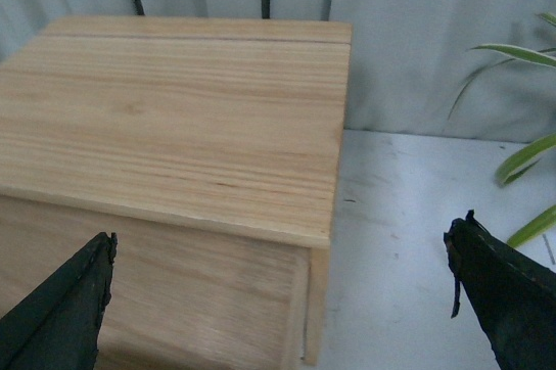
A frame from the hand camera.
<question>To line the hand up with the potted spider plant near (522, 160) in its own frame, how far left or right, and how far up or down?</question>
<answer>Right: 285 mm, then down: 148 mm</answer>
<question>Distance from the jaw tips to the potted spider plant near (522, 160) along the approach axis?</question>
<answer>266 mm</answer>
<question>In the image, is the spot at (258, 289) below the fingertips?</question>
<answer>Yes</answer>
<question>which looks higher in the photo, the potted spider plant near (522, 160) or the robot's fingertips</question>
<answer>The potted spider plant near (522, 160)</answer>
